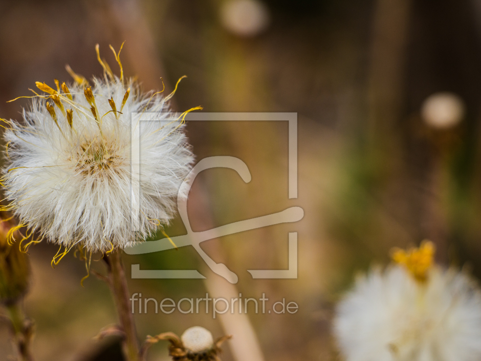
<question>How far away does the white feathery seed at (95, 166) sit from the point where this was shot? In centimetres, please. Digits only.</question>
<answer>12.2</answer>
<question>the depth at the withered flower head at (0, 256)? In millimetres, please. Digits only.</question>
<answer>129</answer>
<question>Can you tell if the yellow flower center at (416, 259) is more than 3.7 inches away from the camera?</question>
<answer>Yes.</answer>
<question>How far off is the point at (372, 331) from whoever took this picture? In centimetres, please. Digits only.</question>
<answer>16.1</answer>
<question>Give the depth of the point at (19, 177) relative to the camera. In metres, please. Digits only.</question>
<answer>0.120</answer>
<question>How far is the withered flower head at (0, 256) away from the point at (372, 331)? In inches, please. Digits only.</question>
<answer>3.5</answer>
